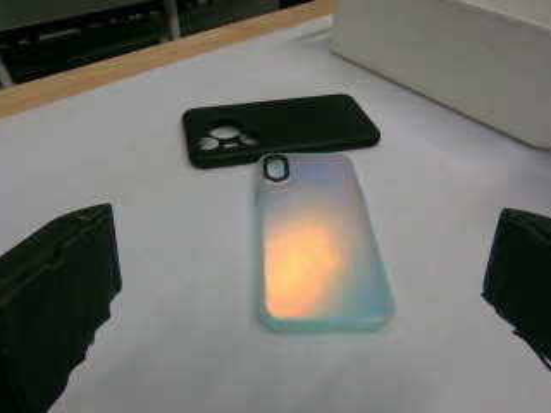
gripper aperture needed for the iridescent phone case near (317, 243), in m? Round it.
approximately 0.08 m
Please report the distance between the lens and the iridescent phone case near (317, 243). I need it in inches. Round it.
approximately 10 in
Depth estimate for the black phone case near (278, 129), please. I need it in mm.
approximately 318 mm
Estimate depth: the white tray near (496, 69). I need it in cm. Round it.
approximately 32 cm
